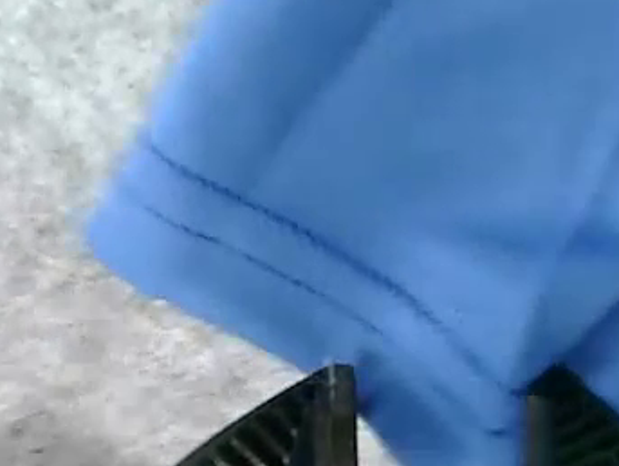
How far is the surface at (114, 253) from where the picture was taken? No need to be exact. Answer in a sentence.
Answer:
Measured from the camera, the surface at (114, 253) is 6 in away.
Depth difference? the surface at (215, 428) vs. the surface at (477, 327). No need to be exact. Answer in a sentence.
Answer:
The depth of the surface at (215, 428) exceeds that of the surface at (477, 327) by 1 in.
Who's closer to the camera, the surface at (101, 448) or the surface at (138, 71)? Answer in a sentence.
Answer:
Depth-wise, of the surface at (101, 448) and the surface at (138, 71), the nearer is the surface at (138, 71).
